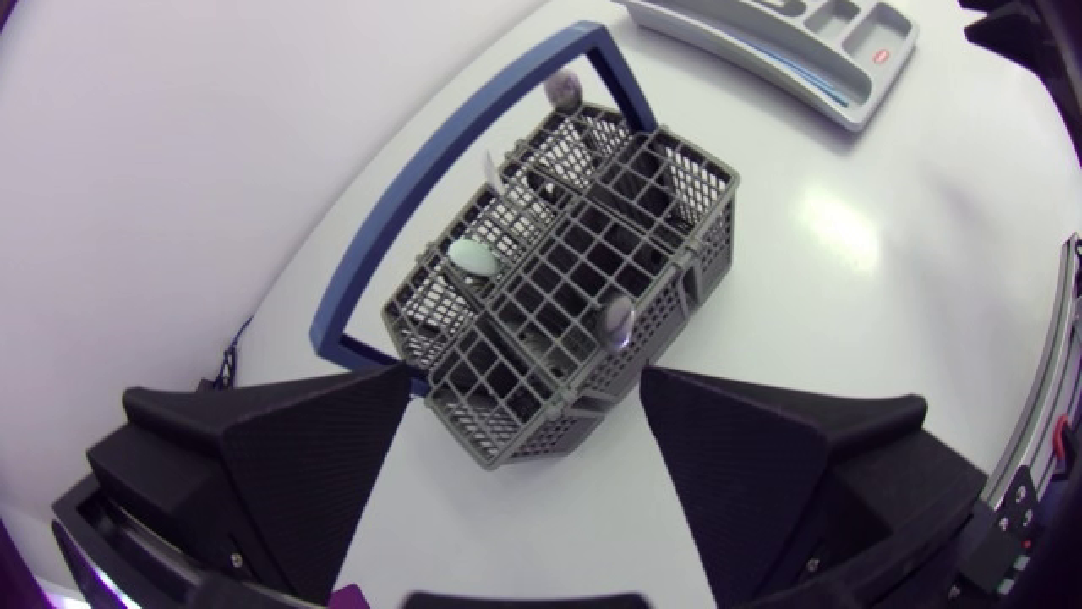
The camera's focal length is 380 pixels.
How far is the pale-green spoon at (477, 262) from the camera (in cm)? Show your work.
Physical size: about 3.0 cm
Endpoints: (455, 241), (491, 276)
Size in the image = sqrt((491 - 455)^2 + (276 - 241)^2) = 50 px
Distance from the camera = focal length * physical size / size in the image = 380 * 3.0 / 50 = 22.8 cm
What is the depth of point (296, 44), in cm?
41.2
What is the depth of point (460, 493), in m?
0.314
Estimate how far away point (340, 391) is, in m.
0.069
